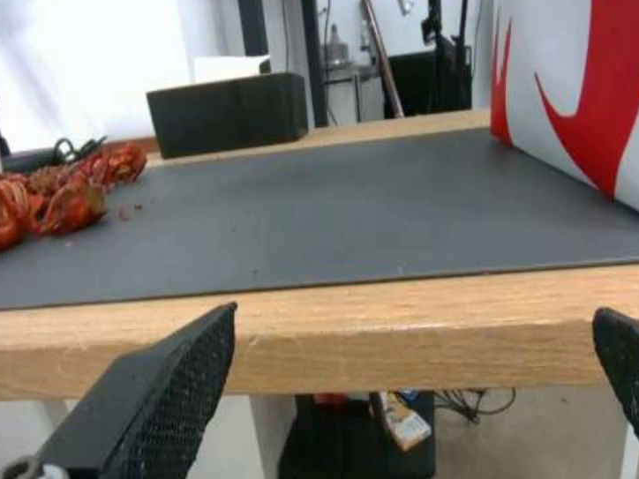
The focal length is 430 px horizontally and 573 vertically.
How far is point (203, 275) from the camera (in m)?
0.220
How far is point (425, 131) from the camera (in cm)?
56.9
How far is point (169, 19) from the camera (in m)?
0.742
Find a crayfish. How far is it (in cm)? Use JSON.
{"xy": [1, 208], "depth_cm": 33.4}
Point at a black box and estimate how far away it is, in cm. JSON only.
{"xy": [251, 111], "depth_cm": 64.9}
